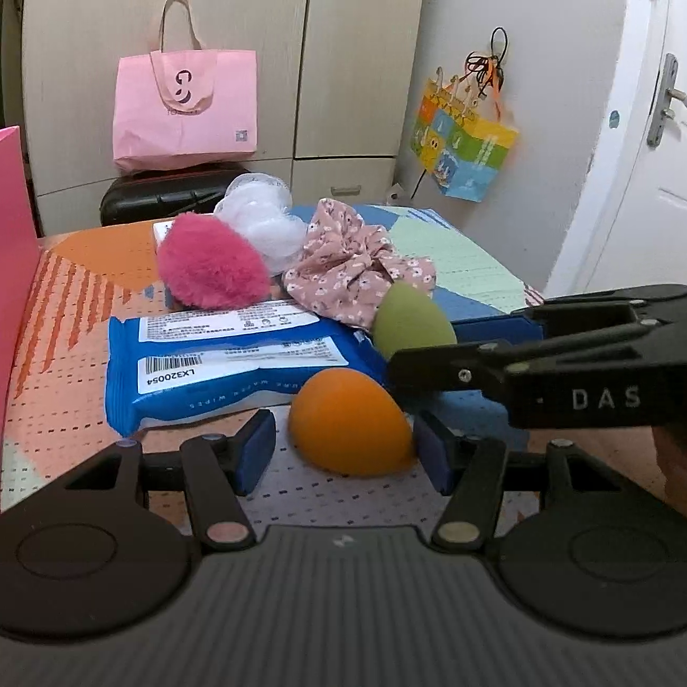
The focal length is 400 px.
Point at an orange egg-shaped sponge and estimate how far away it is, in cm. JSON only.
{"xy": [346, 425], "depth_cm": 13.7}
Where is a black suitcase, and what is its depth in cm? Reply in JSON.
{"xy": [140, 196], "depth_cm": 70.0}
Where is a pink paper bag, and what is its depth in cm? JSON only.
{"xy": [184, 108], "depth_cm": 69.4}
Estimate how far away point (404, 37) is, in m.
0.90
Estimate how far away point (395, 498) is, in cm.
14.7
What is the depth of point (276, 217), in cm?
23.7
